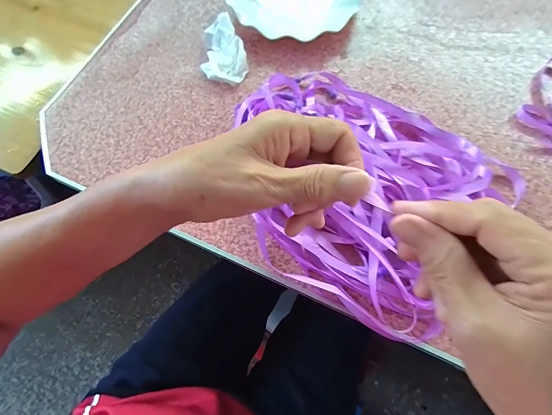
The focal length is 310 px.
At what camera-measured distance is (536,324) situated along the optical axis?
0.137 m

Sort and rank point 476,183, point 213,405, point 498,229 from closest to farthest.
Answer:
point 498,229 < point 476,183 < point 213,405

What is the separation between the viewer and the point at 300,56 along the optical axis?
1.411 feet

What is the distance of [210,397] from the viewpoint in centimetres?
38.7

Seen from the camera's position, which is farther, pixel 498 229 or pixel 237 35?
pixel 237 35

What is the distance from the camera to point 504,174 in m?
0.365

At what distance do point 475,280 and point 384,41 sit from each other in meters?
0.391

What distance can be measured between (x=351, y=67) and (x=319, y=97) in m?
0.068

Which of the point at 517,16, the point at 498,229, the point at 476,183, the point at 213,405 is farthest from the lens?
the point at 517,16

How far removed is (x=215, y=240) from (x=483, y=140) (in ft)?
1.098

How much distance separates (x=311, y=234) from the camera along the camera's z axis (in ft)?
1.037

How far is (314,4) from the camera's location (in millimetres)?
449

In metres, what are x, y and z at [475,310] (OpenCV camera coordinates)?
(0.093, 0.048, 0.151)

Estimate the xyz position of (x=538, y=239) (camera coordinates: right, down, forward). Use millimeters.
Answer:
(112, 13, 139)

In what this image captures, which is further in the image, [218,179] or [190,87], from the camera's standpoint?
[190,87]

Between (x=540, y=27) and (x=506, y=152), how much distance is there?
222 mm

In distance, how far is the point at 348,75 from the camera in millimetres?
418

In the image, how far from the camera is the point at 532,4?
1.525 feet

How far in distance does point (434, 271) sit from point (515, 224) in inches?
1.63

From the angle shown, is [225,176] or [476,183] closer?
[225,176]

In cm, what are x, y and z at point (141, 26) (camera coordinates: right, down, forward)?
(-19.3, -25.7, 43.9)

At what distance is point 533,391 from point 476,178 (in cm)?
24.5

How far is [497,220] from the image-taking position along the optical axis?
149 millimetres
